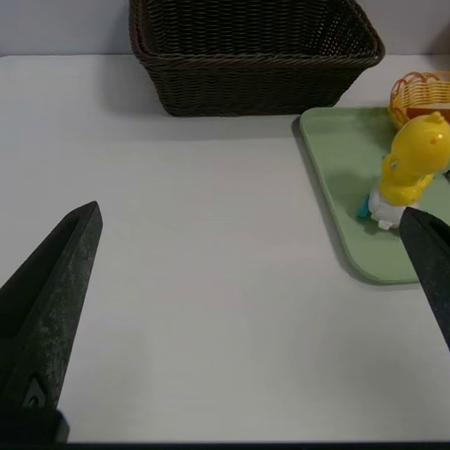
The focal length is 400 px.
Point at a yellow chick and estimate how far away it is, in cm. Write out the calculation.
Location: (423, 142)
Edges: (383, 196), (445, 120)
Size in pixels = √((445 − 383)² + (196 − 120)²) = 98 px
Actual size ≈ 8.6 cm
Depth = focal length × actual size ÷ size in pixels = 400 × 8.6 ÷ 98 = 35.1 cm
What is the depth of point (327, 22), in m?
0.573
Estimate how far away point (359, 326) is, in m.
0.355
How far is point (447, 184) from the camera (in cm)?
47.4
